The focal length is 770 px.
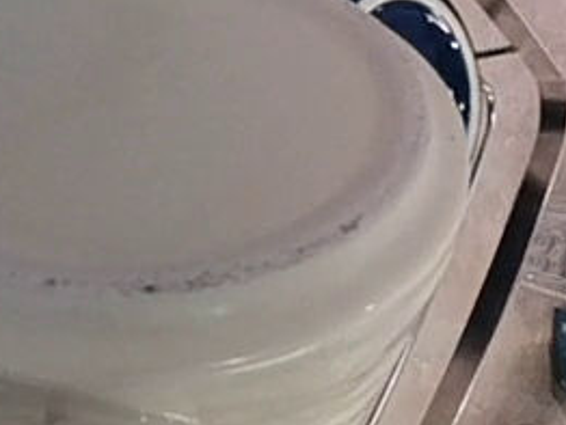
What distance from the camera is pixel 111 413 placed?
0.09 metres

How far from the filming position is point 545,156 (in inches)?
11.29

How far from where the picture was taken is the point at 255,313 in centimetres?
9.1

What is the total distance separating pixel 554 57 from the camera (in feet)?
1.58

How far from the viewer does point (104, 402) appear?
0.281 ft

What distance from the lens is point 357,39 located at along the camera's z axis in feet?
0.44

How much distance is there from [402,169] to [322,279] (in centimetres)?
2.3

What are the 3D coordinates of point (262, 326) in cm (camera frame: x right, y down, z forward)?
(-0.2, 1.4, 9.1)

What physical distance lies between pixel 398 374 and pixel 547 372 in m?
0.17

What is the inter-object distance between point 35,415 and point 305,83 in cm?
6.7

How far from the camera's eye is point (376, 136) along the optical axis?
0.378 ft

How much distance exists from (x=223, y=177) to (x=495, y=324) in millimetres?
193

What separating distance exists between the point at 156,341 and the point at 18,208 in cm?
2.7

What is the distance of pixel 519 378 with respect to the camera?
50.5 centimetres

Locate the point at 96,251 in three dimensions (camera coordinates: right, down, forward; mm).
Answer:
(-23, 5, 93)

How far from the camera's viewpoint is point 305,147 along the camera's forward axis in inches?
4.42

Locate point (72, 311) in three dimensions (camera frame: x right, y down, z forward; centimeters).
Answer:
(-2.4, 1.2, 8.6)
